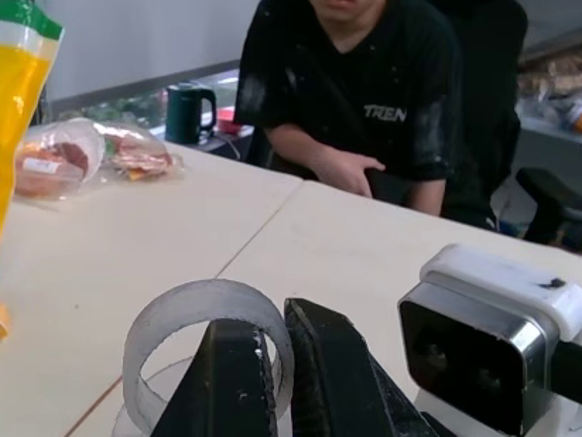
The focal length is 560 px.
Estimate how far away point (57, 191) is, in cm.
61.0
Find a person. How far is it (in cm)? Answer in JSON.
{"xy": [373, 64], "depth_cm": 100.2}
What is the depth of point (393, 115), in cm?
102.1
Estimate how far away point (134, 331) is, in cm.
9.9
